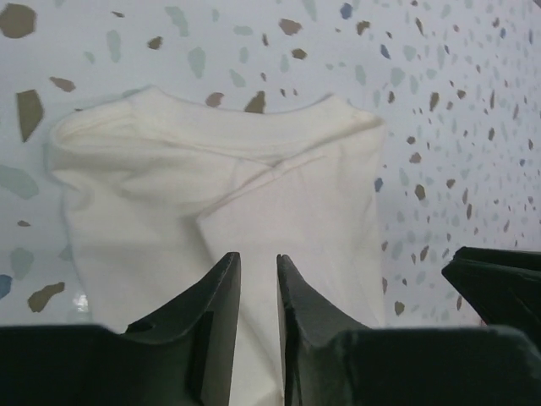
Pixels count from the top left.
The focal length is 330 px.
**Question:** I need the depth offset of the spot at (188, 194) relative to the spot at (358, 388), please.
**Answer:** ~18.2 cm

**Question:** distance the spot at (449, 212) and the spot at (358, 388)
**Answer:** ~41.4 cm

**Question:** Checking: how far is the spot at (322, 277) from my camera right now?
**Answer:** ~28.7 cm

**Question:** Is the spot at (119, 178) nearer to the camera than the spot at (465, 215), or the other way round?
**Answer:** the spot at (119, 178)

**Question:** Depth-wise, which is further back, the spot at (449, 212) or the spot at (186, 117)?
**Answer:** the spot at (449, 212)

